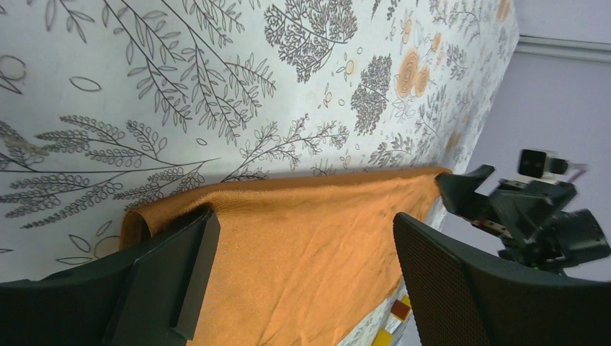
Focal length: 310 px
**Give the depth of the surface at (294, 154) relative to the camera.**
Roughly 18.7 cm.

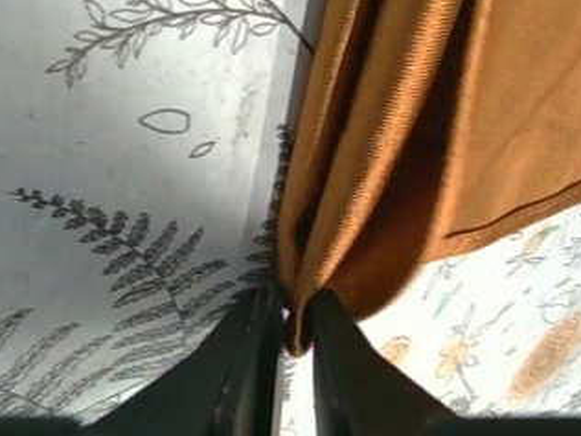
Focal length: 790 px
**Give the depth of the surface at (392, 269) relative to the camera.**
Roughly 15.8 cm.

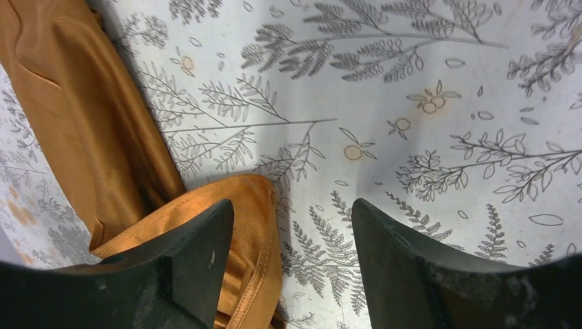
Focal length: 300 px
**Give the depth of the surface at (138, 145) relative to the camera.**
Roughly 20.4 cm.

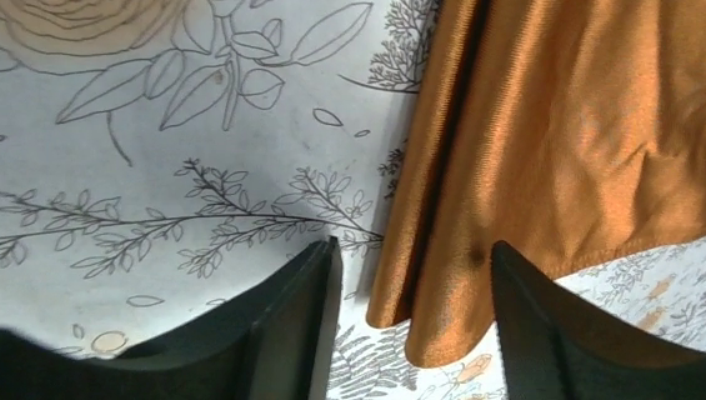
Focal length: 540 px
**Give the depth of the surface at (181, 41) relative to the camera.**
Roughly 10.3 cm.

